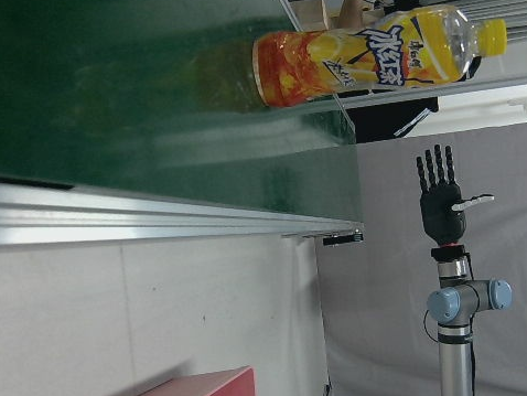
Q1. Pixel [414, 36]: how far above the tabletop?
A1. 13.9 centimeters.

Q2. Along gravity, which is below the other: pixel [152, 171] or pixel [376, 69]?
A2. Pixel [152, 171].

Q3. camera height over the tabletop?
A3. 11.7 centimeters.

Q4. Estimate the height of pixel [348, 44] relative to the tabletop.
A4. 8.4 centimeters.

